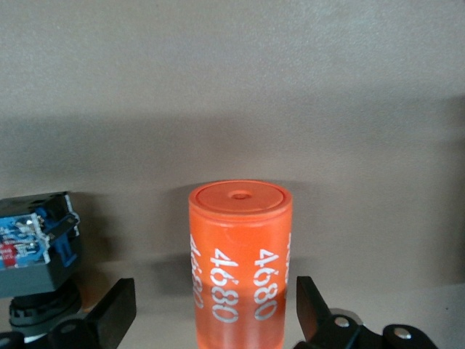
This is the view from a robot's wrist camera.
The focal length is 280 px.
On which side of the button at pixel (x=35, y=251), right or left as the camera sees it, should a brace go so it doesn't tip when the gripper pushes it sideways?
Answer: left
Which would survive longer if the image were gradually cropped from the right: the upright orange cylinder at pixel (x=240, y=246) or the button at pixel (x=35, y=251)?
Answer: the button
